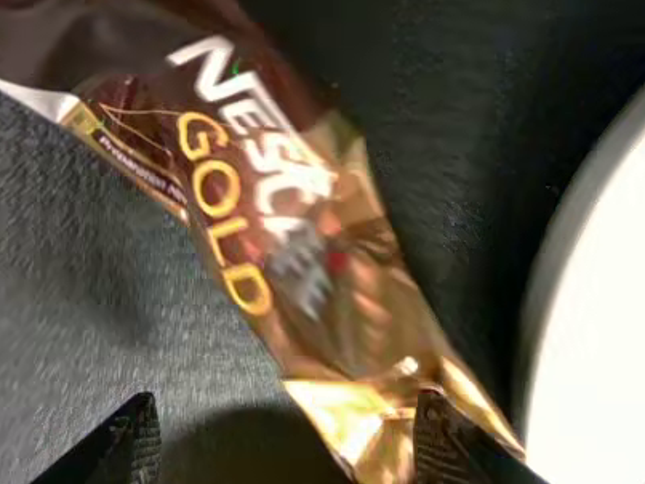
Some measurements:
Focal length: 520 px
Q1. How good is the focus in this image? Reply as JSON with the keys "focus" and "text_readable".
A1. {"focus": "somewhat blurry", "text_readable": "large lettering only"}

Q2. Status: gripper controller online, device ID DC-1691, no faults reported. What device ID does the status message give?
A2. DC-1691

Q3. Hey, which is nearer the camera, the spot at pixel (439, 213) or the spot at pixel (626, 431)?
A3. the spot at pixel (439, 213)

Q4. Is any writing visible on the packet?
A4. Yes, there is.

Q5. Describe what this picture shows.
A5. A brown and gold Nescafé Gold coffee sachet lies on a dark textured surface, with part of a round white object at the right and dark gripper tips at the bottom.

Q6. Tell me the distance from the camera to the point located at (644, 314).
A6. approximately 13.1 cm

